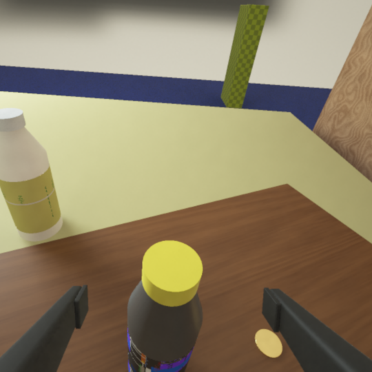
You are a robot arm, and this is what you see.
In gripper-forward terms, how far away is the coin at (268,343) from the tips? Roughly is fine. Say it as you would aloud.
Three inches.
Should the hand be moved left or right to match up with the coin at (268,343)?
Right.
